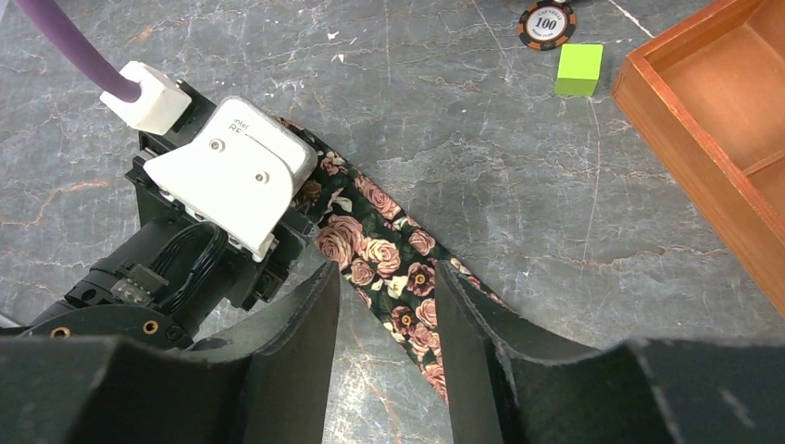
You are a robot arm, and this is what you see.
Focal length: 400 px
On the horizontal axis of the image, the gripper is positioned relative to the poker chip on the left.
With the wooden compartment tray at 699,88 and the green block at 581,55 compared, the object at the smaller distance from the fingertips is the green block.
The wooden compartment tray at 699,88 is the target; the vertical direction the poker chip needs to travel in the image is down.
